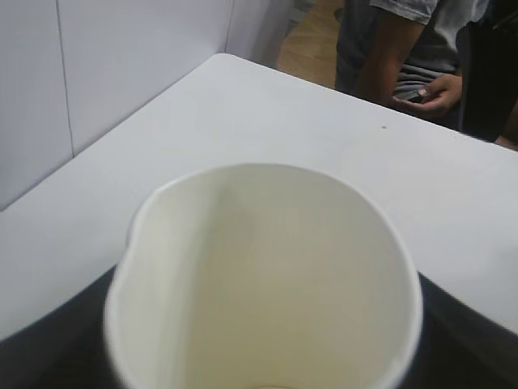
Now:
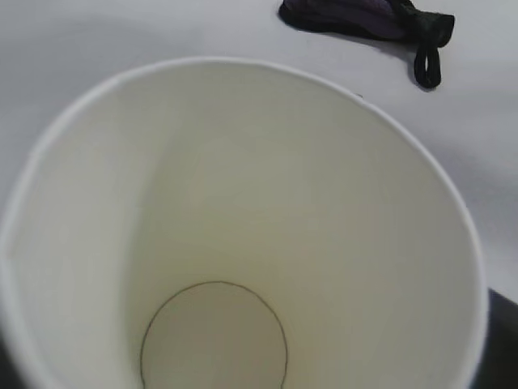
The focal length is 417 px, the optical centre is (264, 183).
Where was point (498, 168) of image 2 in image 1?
out of view
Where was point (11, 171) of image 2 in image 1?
out of view
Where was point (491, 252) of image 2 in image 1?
out of view
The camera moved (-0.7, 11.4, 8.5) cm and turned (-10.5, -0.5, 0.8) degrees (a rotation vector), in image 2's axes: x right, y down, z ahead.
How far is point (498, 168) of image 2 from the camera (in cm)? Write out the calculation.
In image 1: out of view, so can't triangulate
Estimated depth ~ 26.3 cm
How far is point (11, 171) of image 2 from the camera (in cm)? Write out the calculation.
In image 1: out of view, so can't triangulate
Estimated depth ~ 20.7 cm
